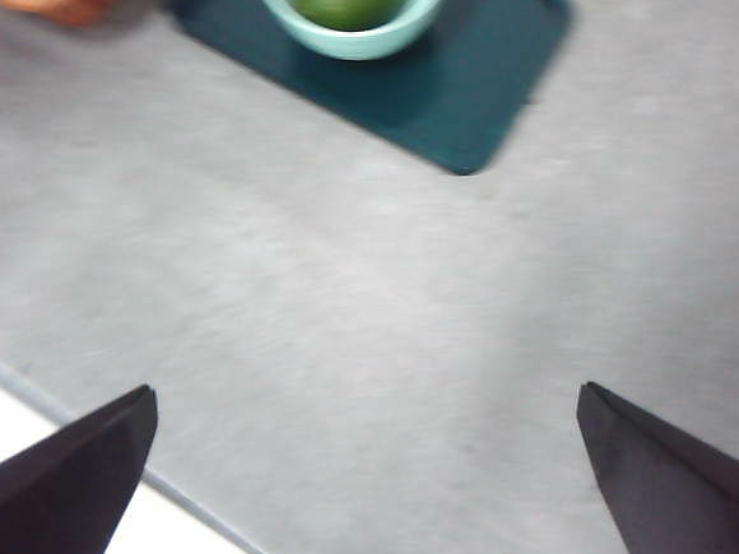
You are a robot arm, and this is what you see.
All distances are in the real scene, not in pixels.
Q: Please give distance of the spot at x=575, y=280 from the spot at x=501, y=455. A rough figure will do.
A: 12 centimetres.
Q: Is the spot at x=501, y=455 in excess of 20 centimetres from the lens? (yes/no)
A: Yes.
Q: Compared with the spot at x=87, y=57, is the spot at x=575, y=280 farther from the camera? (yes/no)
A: No.
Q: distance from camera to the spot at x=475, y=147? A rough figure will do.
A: 38 centimetres.
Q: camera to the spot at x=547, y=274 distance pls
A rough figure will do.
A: 36 centimetres.
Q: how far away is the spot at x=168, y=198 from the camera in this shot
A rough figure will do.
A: 38 centimetres.
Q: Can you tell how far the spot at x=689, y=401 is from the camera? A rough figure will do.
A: 34 centimetres.
